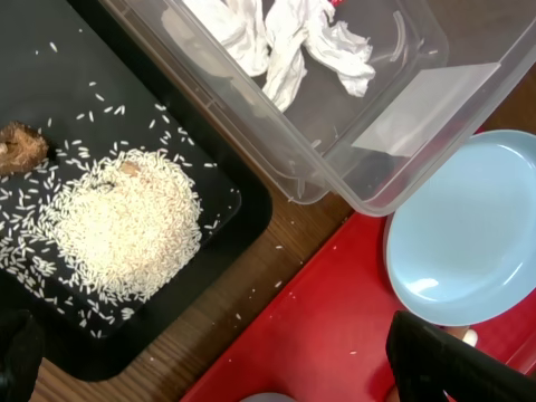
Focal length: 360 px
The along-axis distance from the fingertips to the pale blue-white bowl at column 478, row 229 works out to 23.2 cm.
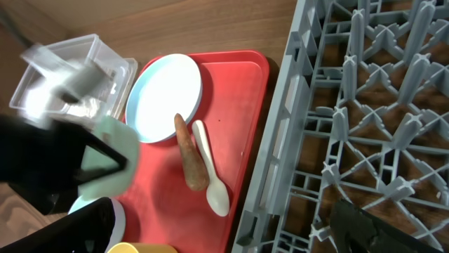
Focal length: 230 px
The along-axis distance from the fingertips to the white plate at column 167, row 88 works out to 37.0 cm.
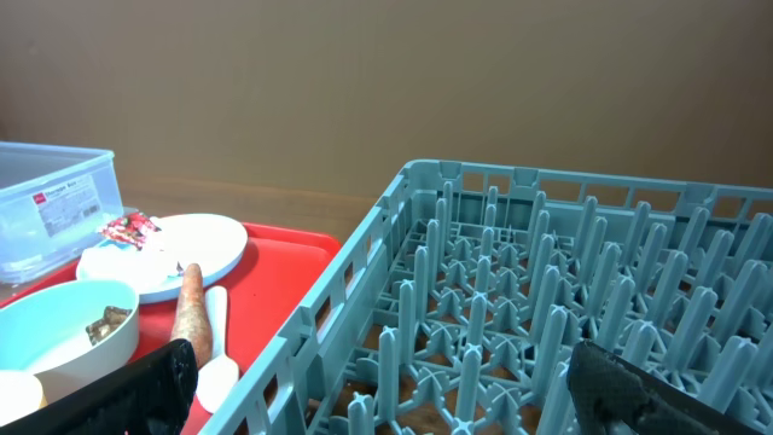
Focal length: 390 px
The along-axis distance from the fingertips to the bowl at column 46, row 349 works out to 19.4 cm.
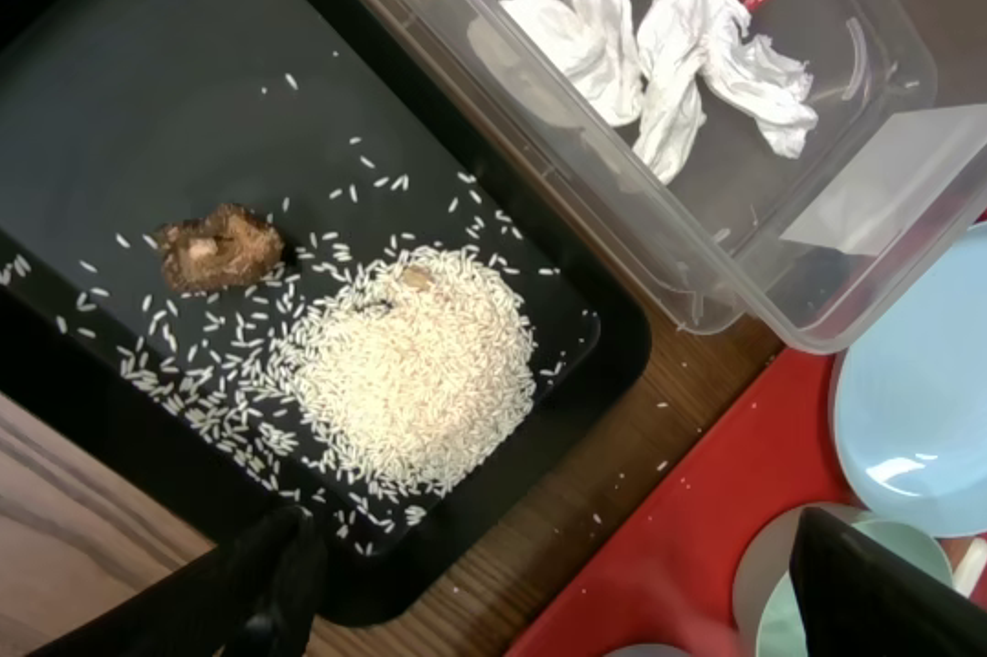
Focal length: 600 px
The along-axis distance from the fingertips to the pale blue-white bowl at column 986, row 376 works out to 23.1 cm.
